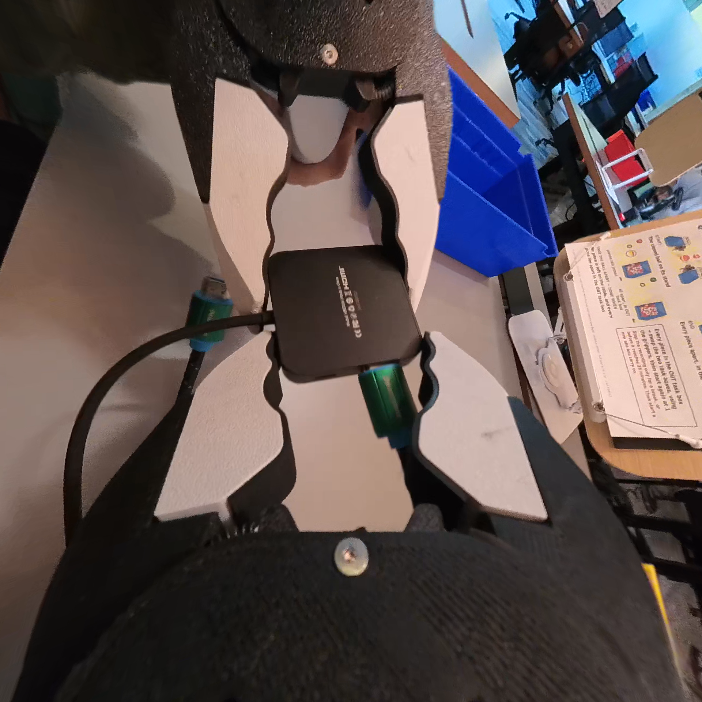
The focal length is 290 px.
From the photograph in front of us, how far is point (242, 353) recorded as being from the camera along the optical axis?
0.11 metres

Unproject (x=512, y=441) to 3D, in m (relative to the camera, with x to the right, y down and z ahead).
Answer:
(0.041, 0.023, 0.076)

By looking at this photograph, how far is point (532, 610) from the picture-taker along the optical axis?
0.04 metres

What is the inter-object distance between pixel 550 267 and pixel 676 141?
0.81m

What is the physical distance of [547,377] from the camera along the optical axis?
1.696ft

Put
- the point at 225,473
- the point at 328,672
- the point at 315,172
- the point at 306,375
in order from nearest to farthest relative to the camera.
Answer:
the point at 328,672, the point at 225,473, the point at 306,375, the point at 315,172

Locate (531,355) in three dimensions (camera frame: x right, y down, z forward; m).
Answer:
(0.316, 0.009, 0.517)

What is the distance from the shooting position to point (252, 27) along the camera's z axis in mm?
98

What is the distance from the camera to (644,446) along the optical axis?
13.48 inches

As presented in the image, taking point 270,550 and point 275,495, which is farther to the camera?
point 275,495

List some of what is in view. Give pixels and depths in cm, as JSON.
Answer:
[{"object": "green plug", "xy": [384, 399], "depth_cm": 11.7}]

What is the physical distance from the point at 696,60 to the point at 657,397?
6.67 m

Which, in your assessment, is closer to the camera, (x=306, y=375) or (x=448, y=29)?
(x=306, y=375)

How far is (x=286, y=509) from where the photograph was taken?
0.06 m

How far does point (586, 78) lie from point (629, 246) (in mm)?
6101

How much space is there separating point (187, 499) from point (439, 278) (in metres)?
0.43

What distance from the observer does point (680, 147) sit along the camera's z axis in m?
1.33

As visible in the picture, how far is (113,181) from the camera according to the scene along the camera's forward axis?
0.22 meters
